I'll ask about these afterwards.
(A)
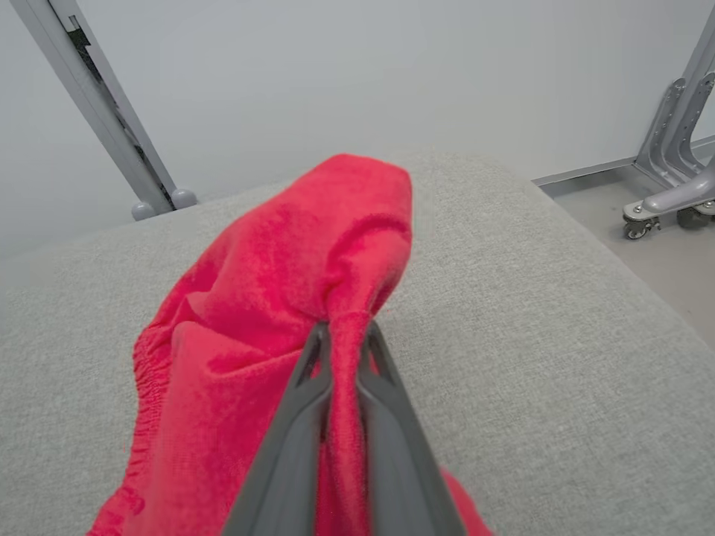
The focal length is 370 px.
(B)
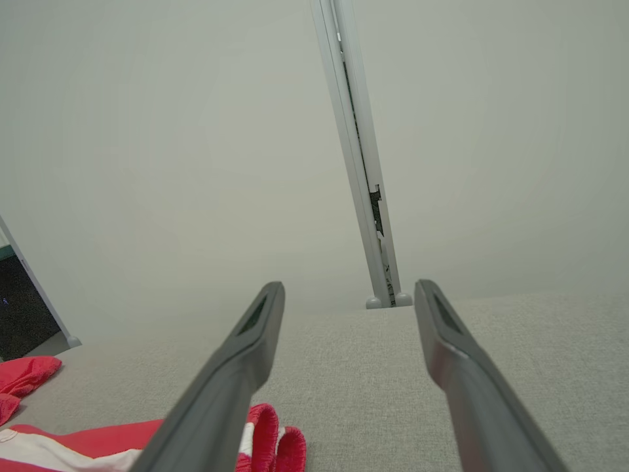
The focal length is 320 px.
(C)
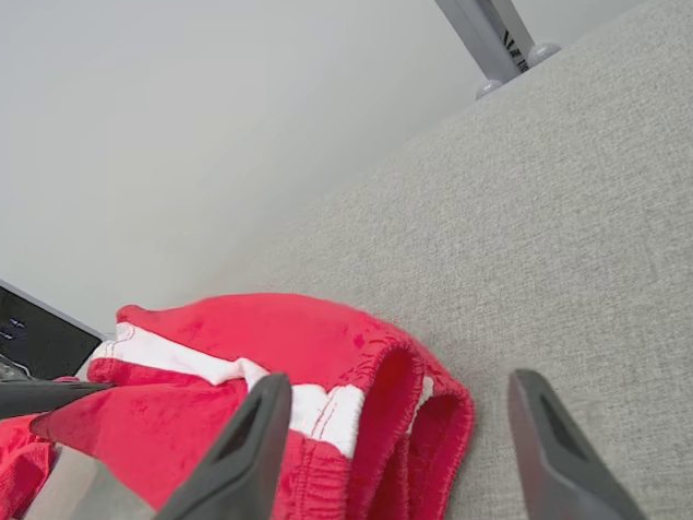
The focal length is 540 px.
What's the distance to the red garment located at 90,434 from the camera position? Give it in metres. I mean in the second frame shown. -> 0.321 meters
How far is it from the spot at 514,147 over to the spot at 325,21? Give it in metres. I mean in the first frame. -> 0.468 meters
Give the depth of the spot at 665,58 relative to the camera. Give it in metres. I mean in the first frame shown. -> 0.717 meters
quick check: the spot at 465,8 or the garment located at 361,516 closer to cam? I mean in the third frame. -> the garment located at 361,516
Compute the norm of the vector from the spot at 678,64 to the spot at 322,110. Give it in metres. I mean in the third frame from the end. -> 0.720 meters
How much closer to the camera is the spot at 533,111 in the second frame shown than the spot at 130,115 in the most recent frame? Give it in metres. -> 0.226 meters
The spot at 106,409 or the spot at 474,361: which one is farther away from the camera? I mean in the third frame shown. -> the spot at 106,409
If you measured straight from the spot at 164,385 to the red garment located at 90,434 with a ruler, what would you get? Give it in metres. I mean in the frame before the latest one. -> 0.097 meters
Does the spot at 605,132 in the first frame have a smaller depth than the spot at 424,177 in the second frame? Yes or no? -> no
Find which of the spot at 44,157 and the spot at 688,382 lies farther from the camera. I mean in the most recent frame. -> the spot at 44,157
